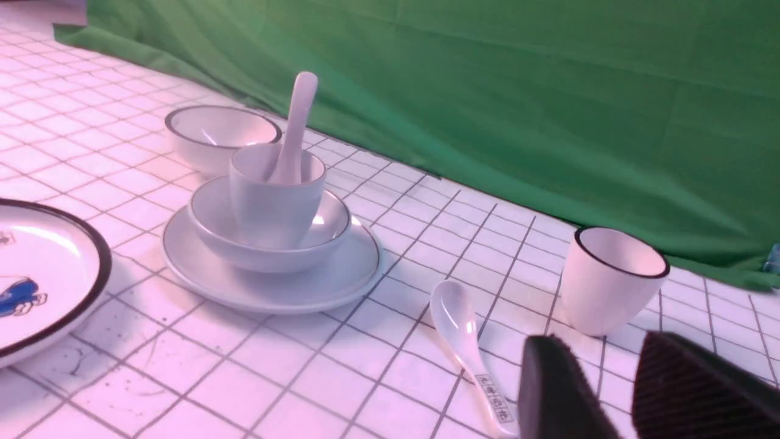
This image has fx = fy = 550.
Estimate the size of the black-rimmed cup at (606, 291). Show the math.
Actual size ~ 9.5 cm
Endpoints: (589, 335), (629, 234)
Apparent size = sqrt((629 - 589)**2 + (335 - 234)**2) = 109 px
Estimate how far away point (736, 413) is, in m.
0.083
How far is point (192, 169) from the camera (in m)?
0.584
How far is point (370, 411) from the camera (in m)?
0.360
